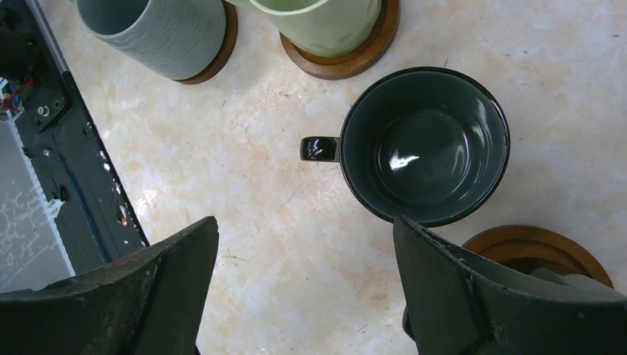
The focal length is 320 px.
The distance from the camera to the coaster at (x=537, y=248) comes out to 23.0 centimetres.
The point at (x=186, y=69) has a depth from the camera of 31.1 centimetres.
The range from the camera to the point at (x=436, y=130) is 24.9 centimetres.
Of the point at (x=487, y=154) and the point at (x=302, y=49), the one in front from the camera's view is the point at (x=487, y=154).
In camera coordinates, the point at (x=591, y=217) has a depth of 22.9 centimetres.
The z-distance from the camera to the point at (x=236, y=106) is 32.7 centimetres.
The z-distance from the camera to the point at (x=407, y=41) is 27.0 centimetres.
